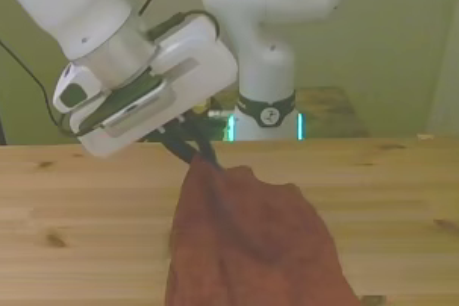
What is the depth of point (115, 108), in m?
0.678
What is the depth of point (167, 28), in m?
0.628
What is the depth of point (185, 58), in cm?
63.8
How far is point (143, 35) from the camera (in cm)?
62.3
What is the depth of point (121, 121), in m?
0.686
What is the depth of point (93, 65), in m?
0.614
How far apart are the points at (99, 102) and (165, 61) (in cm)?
8.6
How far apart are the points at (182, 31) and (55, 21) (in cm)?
13.3
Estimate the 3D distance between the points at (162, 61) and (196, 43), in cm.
4.1
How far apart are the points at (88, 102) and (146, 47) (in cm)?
9.0
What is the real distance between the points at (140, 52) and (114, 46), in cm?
3.0
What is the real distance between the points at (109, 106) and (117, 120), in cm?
1.8
